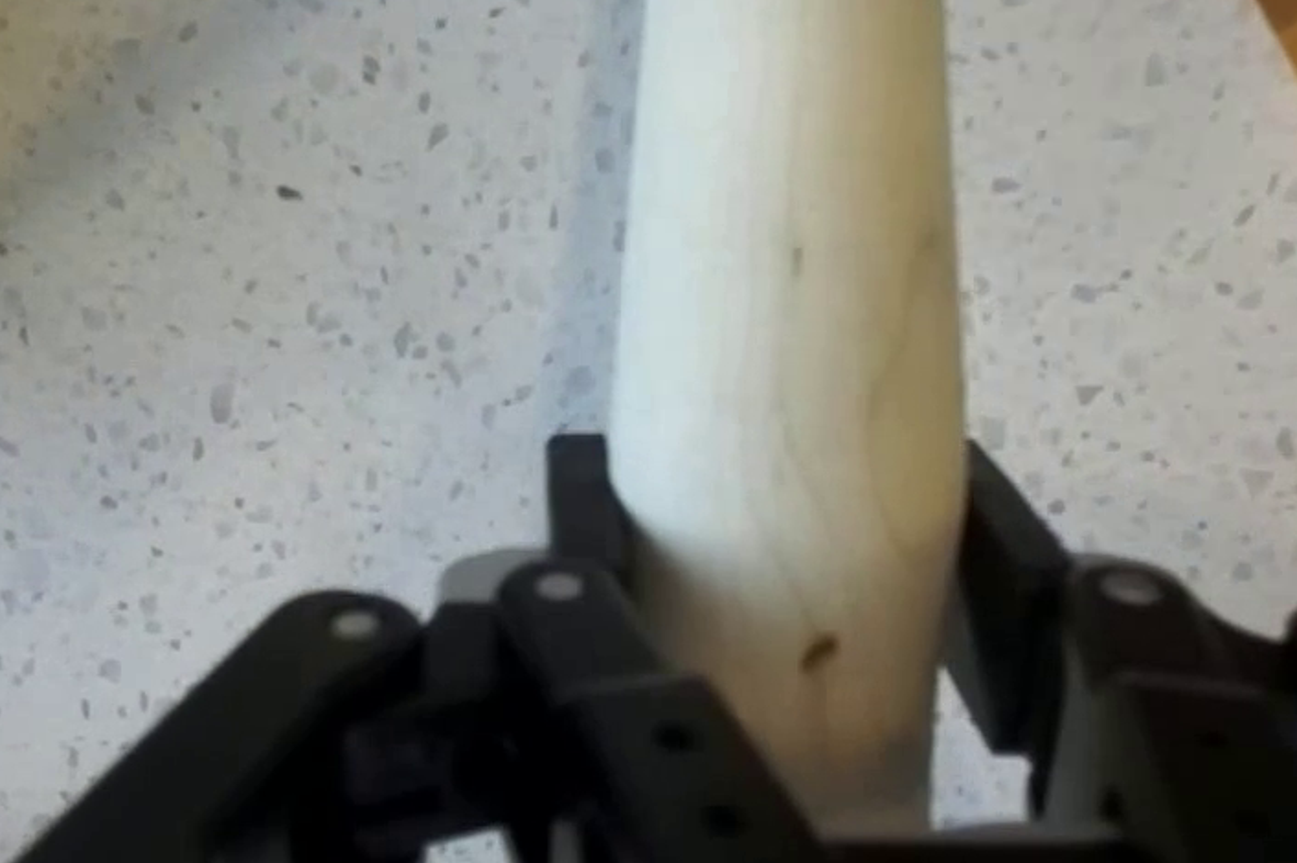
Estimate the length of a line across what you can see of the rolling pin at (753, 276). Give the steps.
True span ~ 4.0 cm
Edge pixels: (621, 276), (958, 276)
Span in the image = 958 - 621 = 337 px
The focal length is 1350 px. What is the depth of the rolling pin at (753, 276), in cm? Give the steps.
Distance = focal length * true span / span in the image = 1350 * 4.0 / 337 = 16.0 cm
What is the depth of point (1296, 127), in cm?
21.2
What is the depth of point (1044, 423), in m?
0.217
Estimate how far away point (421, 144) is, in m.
0.216
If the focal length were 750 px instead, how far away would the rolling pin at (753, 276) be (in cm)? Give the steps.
Distance = focal length * true span / span in the image = 750 * 4.0 / 337 = 8.9 cm
